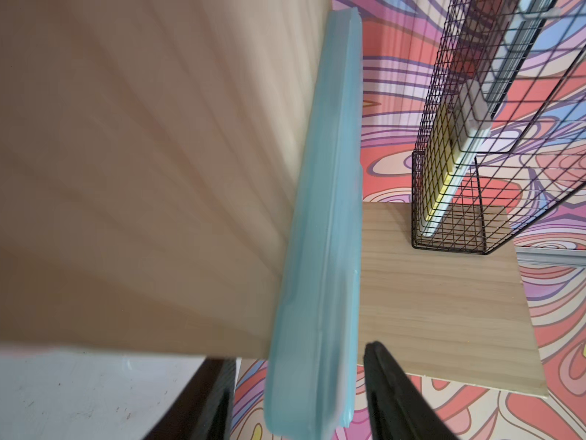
Operator: Is the separation between pixel (483, 222) and the camera under 9 inches?
Robot: No
Operator: Between pixel (324, 253) and pixel (458, 426), what's closest to the camera?
Robot: Pixel (324, 253)
Operator: Can you tell how far pixel (73, 385) is from the camera?
Robot: ~11.3 inches
